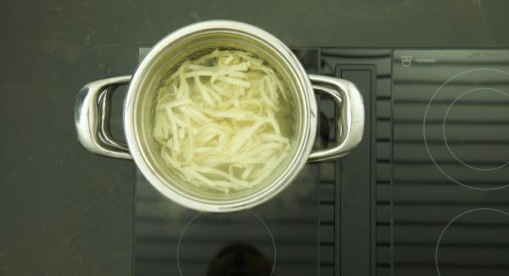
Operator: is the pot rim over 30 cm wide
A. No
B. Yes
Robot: A
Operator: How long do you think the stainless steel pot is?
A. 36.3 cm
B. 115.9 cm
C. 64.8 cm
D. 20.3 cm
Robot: A
